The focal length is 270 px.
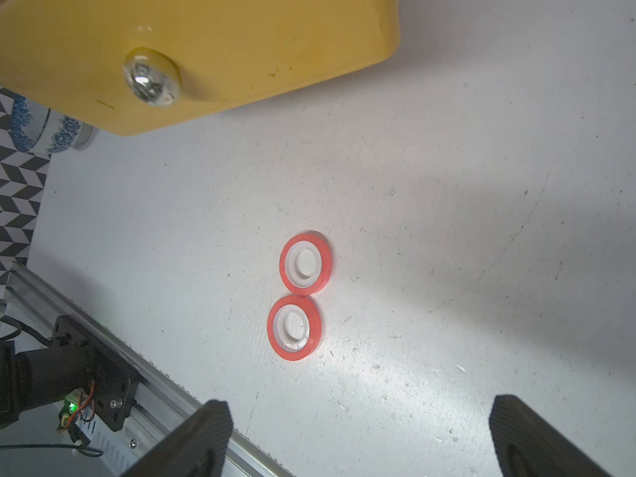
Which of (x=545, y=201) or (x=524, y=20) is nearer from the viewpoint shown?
(x=545, y=201)

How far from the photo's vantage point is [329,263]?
232 mm

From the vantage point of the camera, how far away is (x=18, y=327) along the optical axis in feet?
1.358

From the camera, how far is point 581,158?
164mm

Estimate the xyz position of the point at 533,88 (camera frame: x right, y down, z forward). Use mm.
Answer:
(150, -97, 181)

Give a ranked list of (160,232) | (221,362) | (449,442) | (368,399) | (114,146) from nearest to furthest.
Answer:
(449,442) < (368,399) < (221,362) < (160,232) < (114,146)

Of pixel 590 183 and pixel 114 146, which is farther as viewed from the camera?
pixel 114 146

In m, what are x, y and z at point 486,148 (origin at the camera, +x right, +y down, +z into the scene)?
(0.122, -0.060, 0.190)

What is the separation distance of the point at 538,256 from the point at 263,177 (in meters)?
0.235

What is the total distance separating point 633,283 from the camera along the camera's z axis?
0.474 ft

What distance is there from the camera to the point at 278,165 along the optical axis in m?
0.270

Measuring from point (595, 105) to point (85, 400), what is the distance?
0.547m

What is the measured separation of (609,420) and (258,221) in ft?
0.937

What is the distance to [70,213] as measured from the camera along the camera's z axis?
45.3 centimetres

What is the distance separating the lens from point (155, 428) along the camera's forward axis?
0.307 meters

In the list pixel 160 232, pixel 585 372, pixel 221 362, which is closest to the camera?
pixel 585 372

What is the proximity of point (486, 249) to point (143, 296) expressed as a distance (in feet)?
1.210

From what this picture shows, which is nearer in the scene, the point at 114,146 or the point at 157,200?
the point at 157,200

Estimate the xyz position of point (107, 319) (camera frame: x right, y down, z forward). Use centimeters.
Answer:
(-27.3, 9.9, 37.4)

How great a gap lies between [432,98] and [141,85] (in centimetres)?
19.1

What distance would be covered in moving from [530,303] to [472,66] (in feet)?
0.542

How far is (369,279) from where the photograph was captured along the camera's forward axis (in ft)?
0.709

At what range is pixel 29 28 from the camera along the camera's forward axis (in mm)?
130
